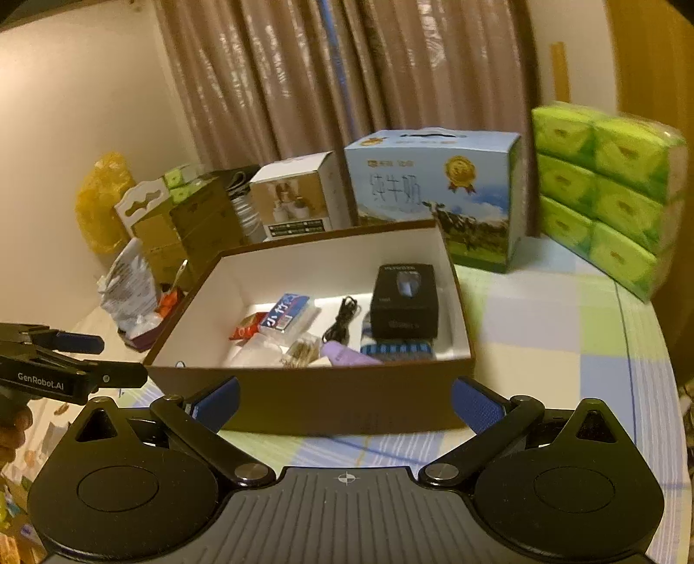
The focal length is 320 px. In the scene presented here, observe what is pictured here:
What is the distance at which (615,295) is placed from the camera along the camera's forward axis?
364mm

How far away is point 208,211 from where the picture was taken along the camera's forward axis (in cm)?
122.1

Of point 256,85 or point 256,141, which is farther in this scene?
point 256,141

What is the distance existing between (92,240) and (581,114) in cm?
179.9

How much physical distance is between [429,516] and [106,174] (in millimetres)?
1712

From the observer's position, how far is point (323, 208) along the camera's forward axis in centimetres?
53.2

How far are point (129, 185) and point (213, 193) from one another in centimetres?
47.5

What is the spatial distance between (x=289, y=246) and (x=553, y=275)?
41.1 cm

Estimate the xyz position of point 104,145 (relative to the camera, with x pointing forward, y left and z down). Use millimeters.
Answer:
(1195, 1262, -805)

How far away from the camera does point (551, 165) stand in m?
0.43

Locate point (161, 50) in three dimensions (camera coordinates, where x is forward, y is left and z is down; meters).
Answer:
(1.273, 1.117, -1.505)

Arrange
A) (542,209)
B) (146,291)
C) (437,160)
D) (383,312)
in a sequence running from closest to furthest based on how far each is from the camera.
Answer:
(383,312), (437,160), (542,209), (146,291)

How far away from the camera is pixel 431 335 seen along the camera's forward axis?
1.183 ft

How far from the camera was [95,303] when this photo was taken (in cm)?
134.3

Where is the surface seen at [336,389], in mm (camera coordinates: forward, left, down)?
(267, 8, 76)

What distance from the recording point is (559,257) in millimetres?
466

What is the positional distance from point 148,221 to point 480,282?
1.15 m

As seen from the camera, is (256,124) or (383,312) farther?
(256,124)

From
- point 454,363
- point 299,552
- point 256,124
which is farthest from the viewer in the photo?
point 256,124

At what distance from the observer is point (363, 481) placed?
0.06m

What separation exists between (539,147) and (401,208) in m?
0.27

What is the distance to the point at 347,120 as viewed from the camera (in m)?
1.25

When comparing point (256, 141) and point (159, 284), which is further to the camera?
point (256, 141)
